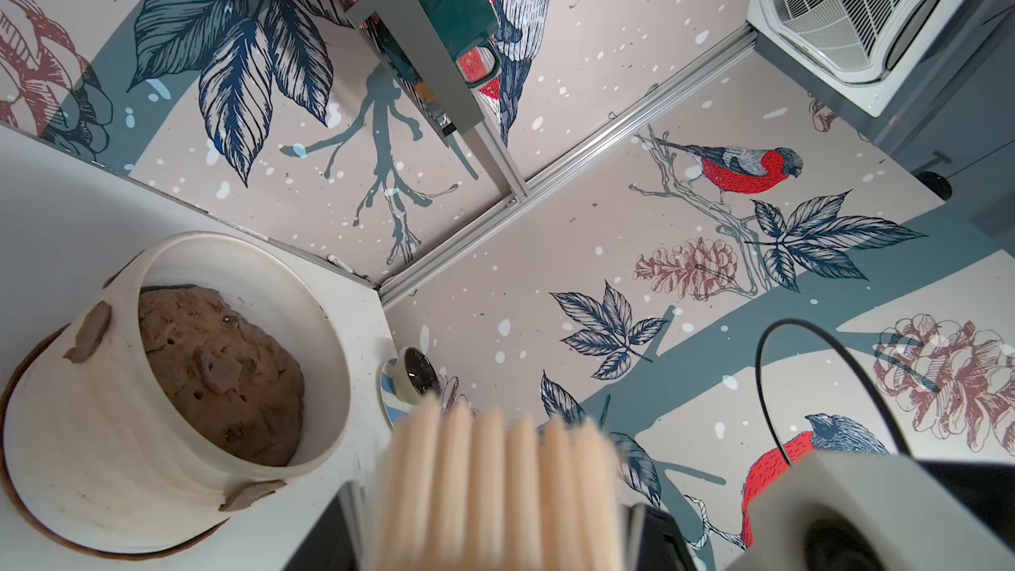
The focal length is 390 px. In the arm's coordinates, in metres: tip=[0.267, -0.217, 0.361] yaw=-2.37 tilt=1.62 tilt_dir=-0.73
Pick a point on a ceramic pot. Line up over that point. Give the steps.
Ceramic pot: at (110, 434)
Where the gripper would land: (459, 501)
Error right in the image ≈ -0.054 m
Error up in the image ≈ 0.114 m
Image right, in the arm's axes = (cos(yaw), sin(yaw)) = (cos(-2.37), sin(-2.37)) = (-0.717, -0.697)
Image up, in the arm's axes = (-sin(yaw), cos(yaw)) = (0.697, -0.717)
Move = error right × image right + error up × image up = -0.054 × (-0.717, -0.697) + 0.114 × (0.697, -0.717) = (0.118, -0.044) m
Target = tip + move = (0.267, -0.217) + (0.118, -0.044) = (0.385, -0.261) m
Distance to move = √(0.118² + (-0.044)²) = 0.126 m
Lined up already (within 0.02 m)? 0.126 ≥ 0.02, so no
